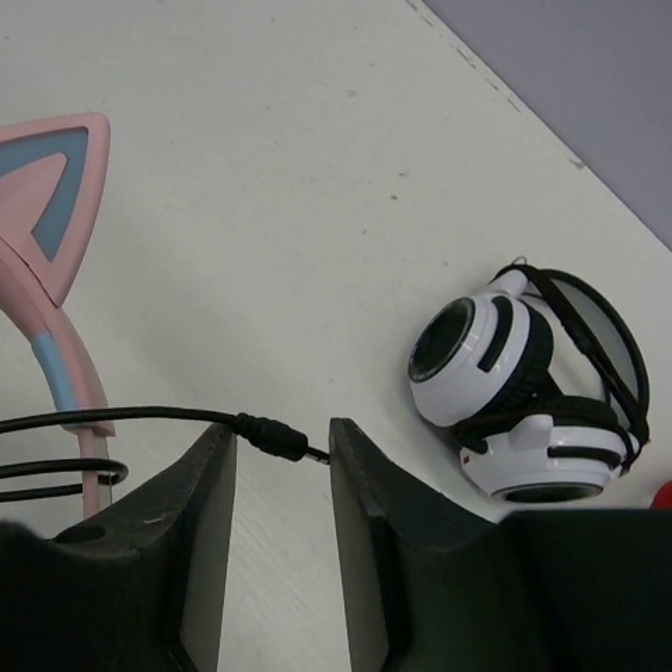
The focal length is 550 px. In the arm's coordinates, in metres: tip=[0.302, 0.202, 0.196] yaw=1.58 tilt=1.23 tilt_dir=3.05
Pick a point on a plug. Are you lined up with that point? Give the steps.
Plug: at (283, 443)
Where the gripper would land if lowered vertically: (282, 426)
Offset right in the picture ≈ -0.001 m
Offset up in the picture ≈ -0.006 m
Picture right, in the arm's axes = (cos(yaw), sin(yaw)) = (cos(1.58), sin(1.58)) = (-0.009, 1.000)
Picture up, in the arm's axes = (-sin(yaw), cos(yaw)) = (-1.000, -0.009)
Move = offset right · picture right + offset up · picture up = -0.001 · (-0.009, 1.000) + (-0.006) · (-1.000, -0.009) = (0.006, -0.001) m
New position = tip + move = (0.302, 0.202) + (0.006, -0.001) = (0.308, 0.201) m
Distance to move = √(0.006² + (-0.001)²) = 0.006 m
Lined up (within 0.02 m)? 0.006 < 0.02, so yes
